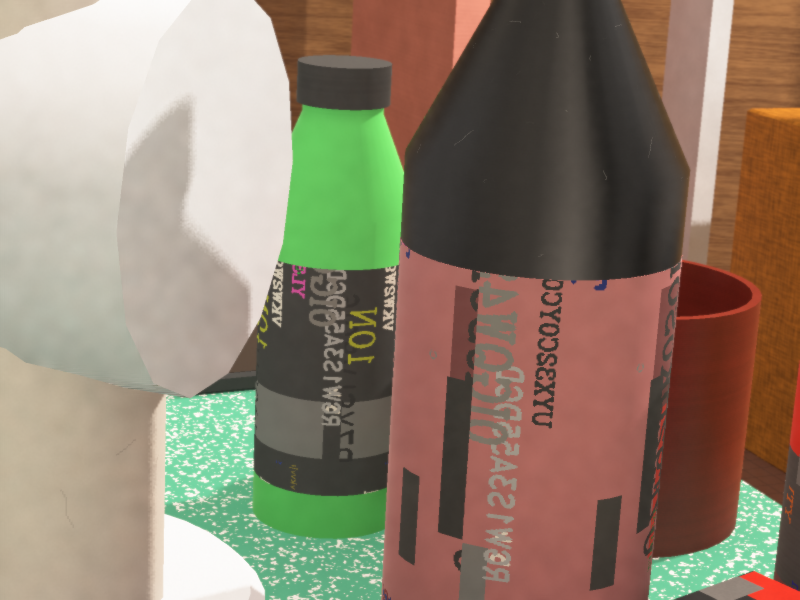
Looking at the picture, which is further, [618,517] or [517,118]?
[618,517]

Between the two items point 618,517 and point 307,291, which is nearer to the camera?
point 618,517

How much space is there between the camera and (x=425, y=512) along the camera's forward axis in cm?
40.8

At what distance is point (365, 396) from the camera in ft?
1.766

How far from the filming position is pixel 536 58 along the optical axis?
0.382m

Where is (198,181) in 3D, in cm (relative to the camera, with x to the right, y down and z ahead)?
(-4.5, -2.6, 37.2)

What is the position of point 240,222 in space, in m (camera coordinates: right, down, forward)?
(-0.038, -0.018, 0.398)

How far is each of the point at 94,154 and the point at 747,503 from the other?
33.4cm

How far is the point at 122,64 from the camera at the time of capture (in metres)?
0.344

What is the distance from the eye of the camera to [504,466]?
0.394 m

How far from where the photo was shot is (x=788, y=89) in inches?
125.56

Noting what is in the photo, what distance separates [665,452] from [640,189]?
0.576 feet

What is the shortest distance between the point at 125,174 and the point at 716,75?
2385mm

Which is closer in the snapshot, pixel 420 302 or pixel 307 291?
pixel 420 302

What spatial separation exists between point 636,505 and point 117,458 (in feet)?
0.411

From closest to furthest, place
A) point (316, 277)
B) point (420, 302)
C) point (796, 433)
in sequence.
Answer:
point (420, 302), point (796, 433), point (316, 277)

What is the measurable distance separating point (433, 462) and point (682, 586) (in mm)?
156

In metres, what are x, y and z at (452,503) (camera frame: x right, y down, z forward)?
(0.013, 0.049, 0.402)

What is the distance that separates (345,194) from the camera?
52.1 centimetres

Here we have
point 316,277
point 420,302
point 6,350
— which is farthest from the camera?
point 316,277

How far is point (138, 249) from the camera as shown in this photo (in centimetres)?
34.8

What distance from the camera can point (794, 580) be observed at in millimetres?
446
